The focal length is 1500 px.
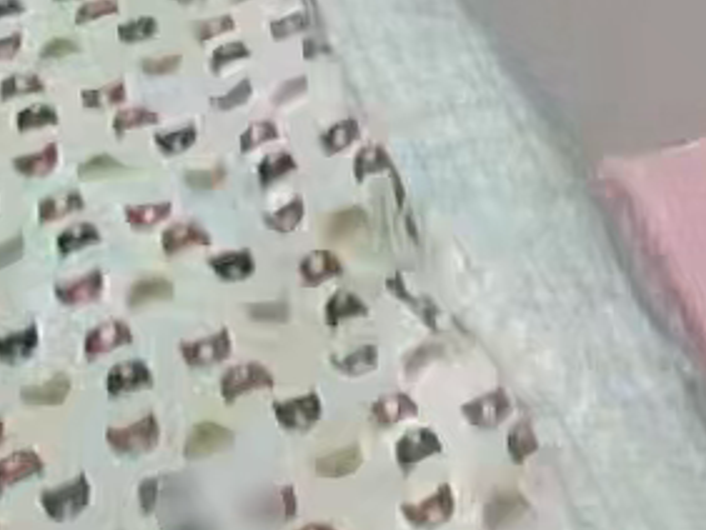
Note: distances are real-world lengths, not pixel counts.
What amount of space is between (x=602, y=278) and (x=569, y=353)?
0.140 feet

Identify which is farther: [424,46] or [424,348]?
[424,46]

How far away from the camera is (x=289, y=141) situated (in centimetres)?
63.4

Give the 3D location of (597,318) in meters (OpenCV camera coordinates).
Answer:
(0.097, 0.022, 0.593)

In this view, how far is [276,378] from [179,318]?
48 millimetres

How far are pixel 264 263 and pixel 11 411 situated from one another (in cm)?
10.9

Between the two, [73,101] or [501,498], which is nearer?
[501,498]

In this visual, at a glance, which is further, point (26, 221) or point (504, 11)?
point (504, 11)

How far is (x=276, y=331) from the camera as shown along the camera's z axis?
0.585 m

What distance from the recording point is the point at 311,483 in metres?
0.546

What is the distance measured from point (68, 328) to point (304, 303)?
0.090m

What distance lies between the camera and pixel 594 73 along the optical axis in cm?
145.6

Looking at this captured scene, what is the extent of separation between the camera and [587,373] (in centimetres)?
57.4

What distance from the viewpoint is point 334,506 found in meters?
0.541

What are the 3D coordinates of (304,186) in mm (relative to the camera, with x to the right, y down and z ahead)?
(-20, -33, 621)

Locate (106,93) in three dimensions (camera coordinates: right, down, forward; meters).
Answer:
(-0.106, -0.074, 0.660)

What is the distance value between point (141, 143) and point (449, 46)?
5.80 inches

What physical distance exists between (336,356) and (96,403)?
0.090 m

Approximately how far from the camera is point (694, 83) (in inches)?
56.51

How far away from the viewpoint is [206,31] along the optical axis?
676 mm

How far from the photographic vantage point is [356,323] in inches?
23.24

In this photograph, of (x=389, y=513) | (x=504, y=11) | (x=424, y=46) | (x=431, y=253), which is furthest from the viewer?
(x=504, y=11)

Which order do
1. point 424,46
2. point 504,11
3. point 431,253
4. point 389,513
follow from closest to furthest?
point 389,513
point 431,253
point 424,46
point 504,11
